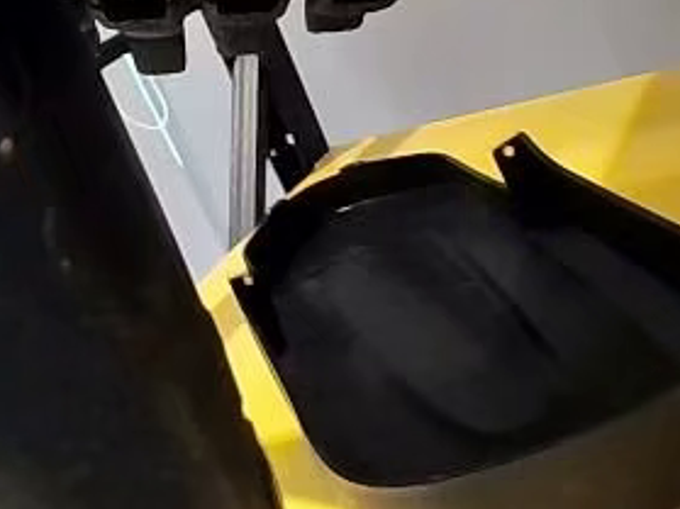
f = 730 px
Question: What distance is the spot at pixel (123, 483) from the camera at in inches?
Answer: Approximately 2.6 in

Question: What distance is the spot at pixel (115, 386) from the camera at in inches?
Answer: Approximately 2.4 in

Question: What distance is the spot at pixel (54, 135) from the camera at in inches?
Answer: Approximately 2.1 in

